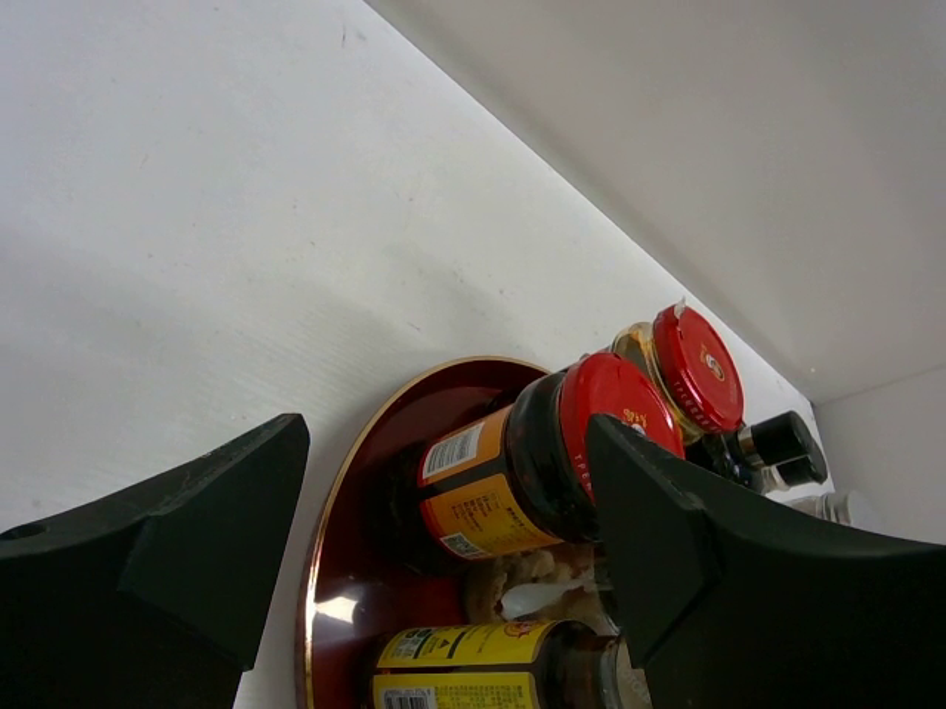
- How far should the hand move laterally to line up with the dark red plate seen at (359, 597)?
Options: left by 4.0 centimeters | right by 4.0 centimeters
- left by 4.0 centimeters
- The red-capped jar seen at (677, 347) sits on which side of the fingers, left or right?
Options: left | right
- right
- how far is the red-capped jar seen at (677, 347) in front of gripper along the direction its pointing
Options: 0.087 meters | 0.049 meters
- 0.087 meters
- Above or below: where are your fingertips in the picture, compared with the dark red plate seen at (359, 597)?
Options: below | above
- above
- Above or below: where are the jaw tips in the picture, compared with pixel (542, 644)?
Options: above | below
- above
